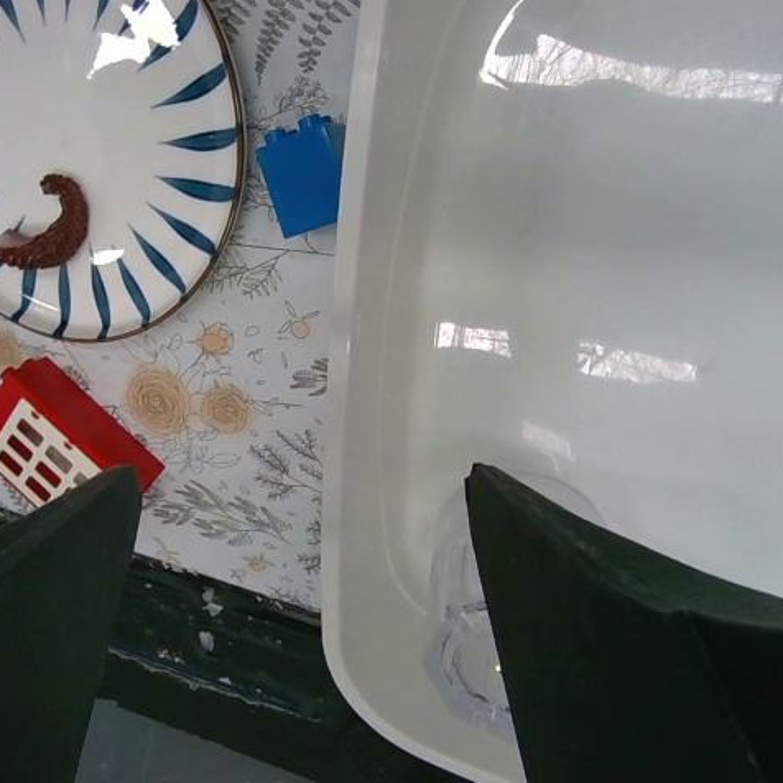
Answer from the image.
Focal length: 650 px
Prompt: What's the left-right separation from the fingertips to the blue block (mm)? Roughly is fine.
Response: left: 3 millimetres

Prompt: Quick check: fingertips to the blue block, along the approach axis, how far?
(a) 158 millimetres (b) 291 millimetres (c) 537 millimetres (d) 990 millimetres
Response: a

Prompt: In image terms, is the plate seen at (x=107, y=91) left of the end effector?
(a) No (b) Yes
Response: b

Prompt: Please report the distance between the lens and the plate seen at (x=107, y=91).
(a) 697 millimetres (b) 461 millimetres (c) 305 millimetres
Response: c

